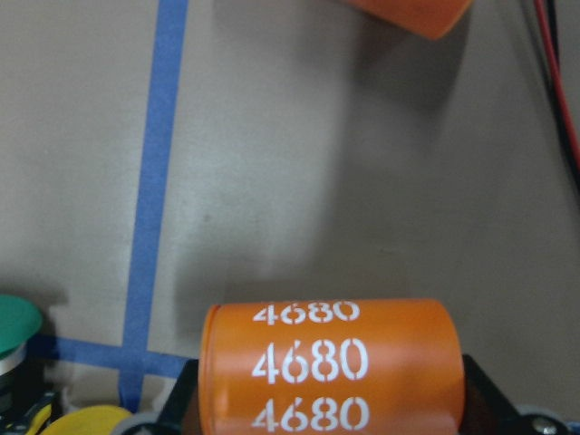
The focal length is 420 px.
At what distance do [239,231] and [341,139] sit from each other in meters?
0.052

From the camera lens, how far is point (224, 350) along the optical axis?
0.127 metres

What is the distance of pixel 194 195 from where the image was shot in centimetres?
15.9

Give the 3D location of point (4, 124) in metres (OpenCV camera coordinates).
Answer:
(-0.105, -0.035, 0.153)

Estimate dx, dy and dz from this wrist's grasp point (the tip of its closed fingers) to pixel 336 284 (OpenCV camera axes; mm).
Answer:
(5, -32, 6)

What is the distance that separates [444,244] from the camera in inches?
6.48

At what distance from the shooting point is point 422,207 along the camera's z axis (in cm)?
16.2

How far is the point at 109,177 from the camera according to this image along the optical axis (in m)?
0.157

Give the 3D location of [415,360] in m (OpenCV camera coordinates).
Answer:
(0.037, 0.043, 0.127)

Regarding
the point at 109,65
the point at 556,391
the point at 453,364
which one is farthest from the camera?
the point at 556,391

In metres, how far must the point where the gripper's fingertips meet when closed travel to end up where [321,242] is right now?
0.049

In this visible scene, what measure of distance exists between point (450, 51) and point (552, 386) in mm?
144

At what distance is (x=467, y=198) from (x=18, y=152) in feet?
0.554

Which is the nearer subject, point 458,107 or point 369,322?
point 369,322

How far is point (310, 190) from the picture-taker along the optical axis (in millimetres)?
159

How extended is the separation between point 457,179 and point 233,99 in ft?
0.293

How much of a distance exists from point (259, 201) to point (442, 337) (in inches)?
3.11

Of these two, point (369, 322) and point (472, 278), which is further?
point (472, 278)

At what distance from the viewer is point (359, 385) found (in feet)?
0.405

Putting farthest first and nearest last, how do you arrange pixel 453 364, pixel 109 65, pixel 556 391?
1. pixel 556 391
2. pixel 109 65
3. pixel 453 364

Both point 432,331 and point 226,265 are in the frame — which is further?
point 226,265

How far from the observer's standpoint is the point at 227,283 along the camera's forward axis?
0.542 ft

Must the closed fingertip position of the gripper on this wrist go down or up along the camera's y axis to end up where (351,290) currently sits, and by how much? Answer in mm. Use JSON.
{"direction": "up", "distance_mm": 29}

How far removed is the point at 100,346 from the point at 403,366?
0.389ft

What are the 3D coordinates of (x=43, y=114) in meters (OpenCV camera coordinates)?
(-0.090, -0.038, 0.152)

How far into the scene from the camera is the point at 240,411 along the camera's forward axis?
0.121m

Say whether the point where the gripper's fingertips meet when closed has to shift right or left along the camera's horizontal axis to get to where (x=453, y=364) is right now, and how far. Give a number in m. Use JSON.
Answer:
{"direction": "right", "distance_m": 0.036}
